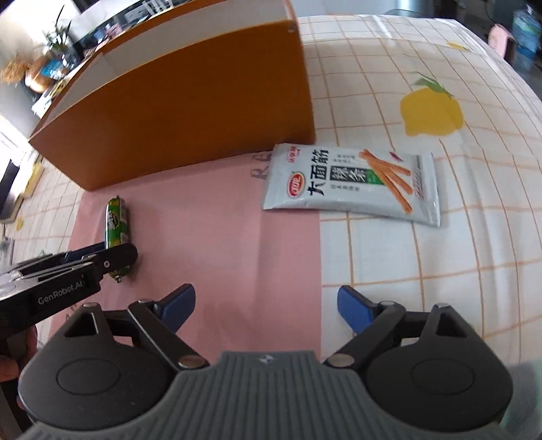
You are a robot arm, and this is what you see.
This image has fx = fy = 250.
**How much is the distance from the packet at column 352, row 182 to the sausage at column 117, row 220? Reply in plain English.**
About 206 millimetres, straight-line.

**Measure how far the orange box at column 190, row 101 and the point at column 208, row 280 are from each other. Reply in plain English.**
About 135 millimetres.

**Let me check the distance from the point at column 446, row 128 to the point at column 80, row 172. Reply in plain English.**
Roughly 395 millimetres in a straight line.

